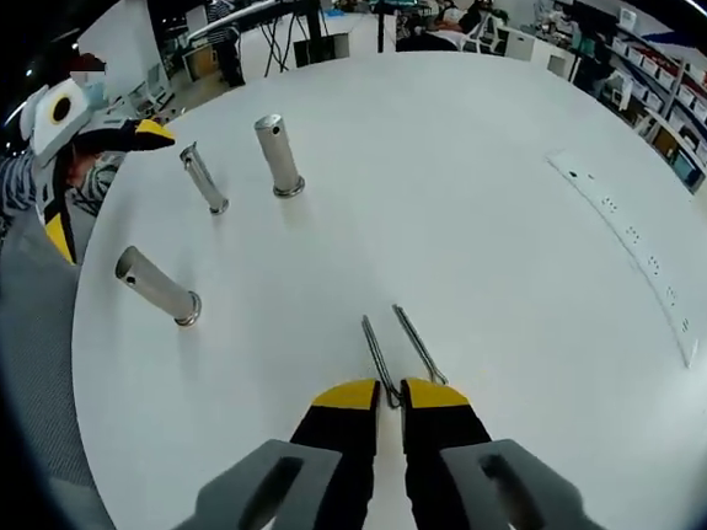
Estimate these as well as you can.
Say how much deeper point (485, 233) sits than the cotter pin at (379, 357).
Roughly 3.5 centimeters farther from the camera.
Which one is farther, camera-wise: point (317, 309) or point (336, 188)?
Point (336, 188) is the more distant one.
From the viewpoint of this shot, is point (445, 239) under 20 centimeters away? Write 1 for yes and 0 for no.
1
